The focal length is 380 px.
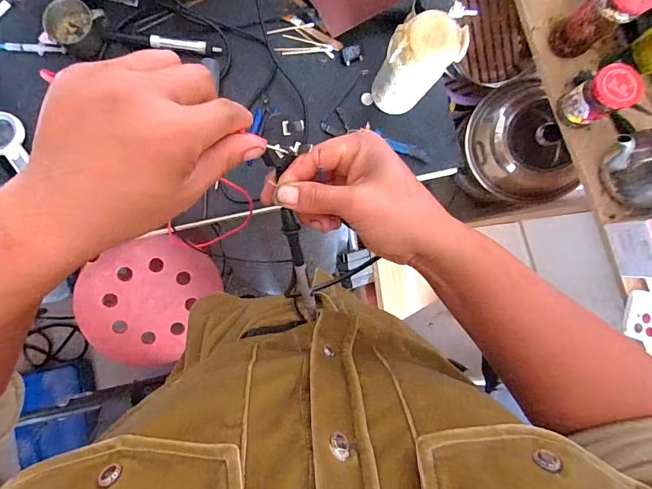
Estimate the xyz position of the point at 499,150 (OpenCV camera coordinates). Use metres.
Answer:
(0.469, -0.264, 1.092)

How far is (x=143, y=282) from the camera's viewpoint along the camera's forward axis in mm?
798

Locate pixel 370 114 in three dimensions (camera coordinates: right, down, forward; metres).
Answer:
(0.071, -0.222, 0.646)

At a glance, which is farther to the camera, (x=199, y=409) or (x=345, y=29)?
(x=345, y=29)

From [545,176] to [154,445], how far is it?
121.4 centimetres

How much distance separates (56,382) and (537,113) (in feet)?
5.150

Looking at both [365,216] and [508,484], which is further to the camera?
[365,216]

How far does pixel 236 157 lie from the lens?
212mm

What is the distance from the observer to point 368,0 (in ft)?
2.040

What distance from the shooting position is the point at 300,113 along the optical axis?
2.057 ft

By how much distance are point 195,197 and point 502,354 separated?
0.241 meters

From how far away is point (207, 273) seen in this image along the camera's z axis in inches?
33.35

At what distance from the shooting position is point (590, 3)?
62.4 centimetres

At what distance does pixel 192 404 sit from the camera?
0.682 feet

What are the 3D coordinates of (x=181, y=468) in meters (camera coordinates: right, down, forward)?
(-0.065, 0.099, 0.172)

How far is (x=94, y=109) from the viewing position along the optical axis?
0.161 metres

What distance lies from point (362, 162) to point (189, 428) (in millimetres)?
179

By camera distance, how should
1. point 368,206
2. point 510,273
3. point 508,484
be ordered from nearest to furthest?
point 508,484 → point 368,206 → point 510,273

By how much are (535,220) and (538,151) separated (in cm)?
31.4

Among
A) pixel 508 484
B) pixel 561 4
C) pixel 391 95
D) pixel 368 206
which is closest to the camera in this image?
pixel 508 484

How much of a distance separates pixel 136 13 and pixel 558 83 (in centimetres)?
75.2

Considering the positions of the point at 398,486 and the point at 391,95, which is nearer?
the point at 398,486

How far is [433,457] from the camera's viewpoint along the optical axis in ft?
0.598
